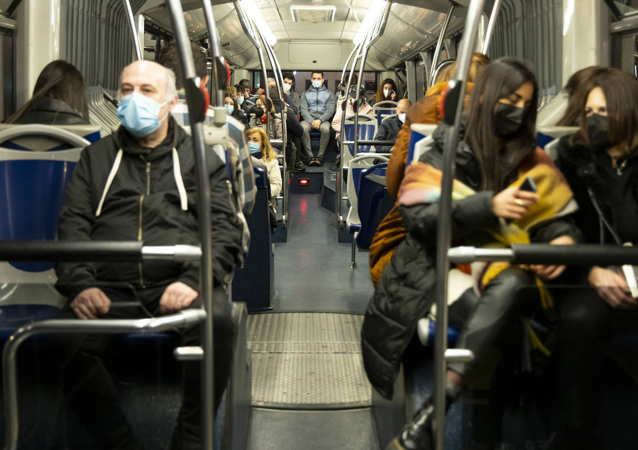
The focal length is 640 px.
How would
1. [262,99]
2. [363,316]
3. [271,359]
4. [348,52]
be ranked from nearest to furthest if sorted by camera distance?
1. [271,359]
2. [363,316]
3. [262,99]
4. [348,52]

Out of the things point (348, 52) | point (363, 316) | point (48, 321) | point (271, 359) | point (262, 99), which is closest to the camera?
point (48, 321)

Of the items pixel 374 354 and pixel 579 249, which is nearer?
pixel 579 249

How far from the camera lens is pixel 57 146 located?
7.70 feet

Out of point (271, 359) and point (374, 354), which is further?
point (271, 359)

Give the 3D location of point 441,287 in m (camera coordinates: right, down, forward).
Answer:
(0.30, 0.16, 1.60)

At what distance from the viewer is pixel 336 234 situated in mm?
7379

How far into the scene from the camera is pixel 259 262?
14.5 ft

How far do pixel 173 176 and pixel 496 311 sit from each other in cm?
117

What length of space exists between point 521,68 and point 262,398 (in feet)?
6.40

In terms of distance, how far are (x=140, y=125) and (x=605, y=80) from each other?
1563 millimetres

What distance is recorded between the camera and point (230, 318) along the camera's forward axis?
2021 millimetres

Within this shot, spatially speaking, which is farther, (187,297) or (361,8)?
(361,8)

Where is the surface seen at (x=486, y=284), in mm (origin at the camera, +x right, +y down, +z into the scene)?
(445, 158, 1706)

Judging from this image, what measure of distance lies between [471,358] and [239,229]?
102 cm

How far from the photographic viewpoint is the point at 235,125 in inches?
107

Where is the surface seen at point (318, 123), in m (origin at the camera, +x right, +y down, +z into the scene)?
(-0.01, -2.05, 12.98)

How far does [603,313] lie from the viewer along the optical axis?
157 cm

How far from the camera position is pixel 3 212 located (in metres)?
2.15

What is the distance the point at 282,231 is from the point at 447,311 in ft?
18.2

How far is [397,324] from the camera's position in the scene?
6.51ft

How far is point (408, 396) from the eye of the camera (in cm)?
204

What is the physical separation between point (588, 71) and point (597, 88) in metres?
0.20
